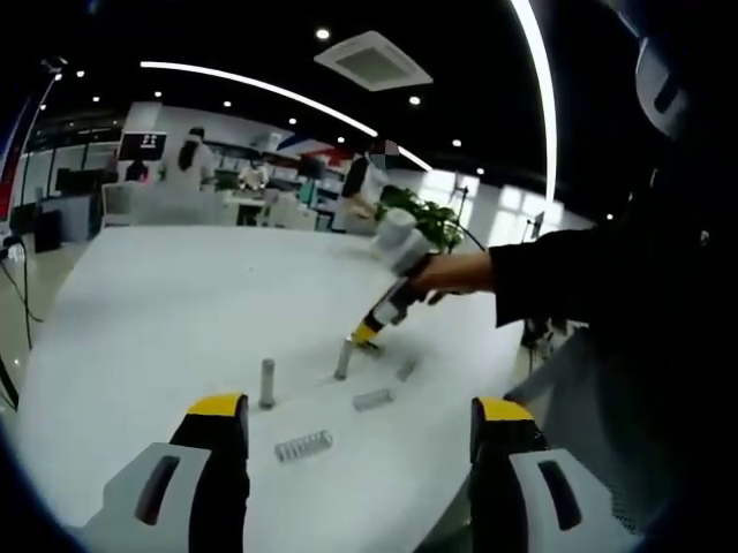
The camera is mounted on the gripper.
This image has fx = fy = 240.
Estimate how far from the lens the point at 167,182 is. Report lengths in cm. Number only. 161.6
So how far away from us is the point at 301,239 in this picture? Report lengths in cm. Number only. 115.3
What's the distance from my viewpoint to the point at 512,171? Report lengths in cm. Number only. 356.1
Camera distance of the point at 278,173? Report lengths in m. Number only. 4.650
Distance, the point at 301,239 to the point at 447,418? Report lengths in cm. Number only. 106.4
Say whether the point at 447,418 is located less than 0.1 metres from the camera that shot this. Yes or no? no
